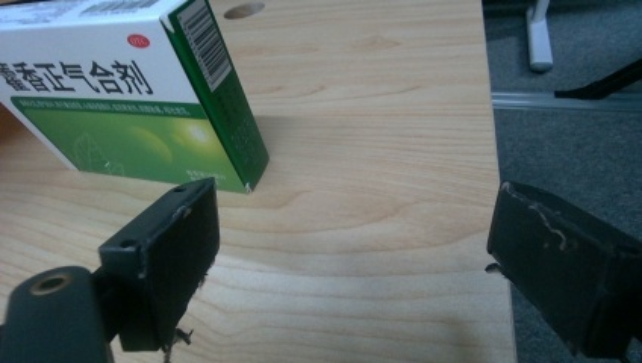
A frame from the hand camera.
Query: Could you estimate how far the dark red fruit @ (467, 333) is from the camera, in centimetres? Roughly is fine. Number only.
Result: not in view
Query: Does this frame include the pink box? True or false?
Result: false
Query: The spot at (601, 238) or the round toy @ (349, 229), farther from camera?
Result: not in view
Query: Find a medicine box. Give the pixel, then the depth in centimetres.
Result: (129, 99), 14 centimetres
